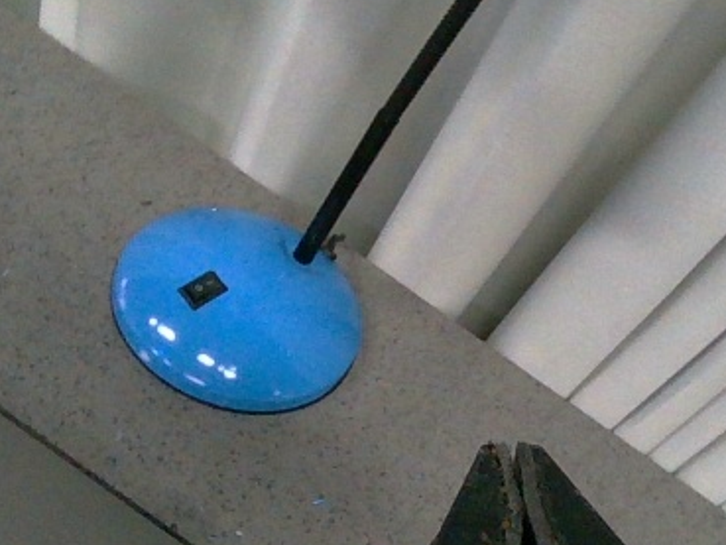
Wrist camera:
<question>Camera-wise, point (429, 307) or point (683, 32), which is closer?</question>
<answer>point (683, 32)</answer>
<question>Point (418, 510) closer than point (193, 536)?</question>
<answer>no</answer>
<question>Now find how far point (429, 307) is from point (683, 32). Use inches.</question>
<answer>approx. 9.0 inches</answer>
<question>Checking: how far is point (669, 69) from my camera right now, in inches?</question>
<answer>approx. 15.7 inches</answer>
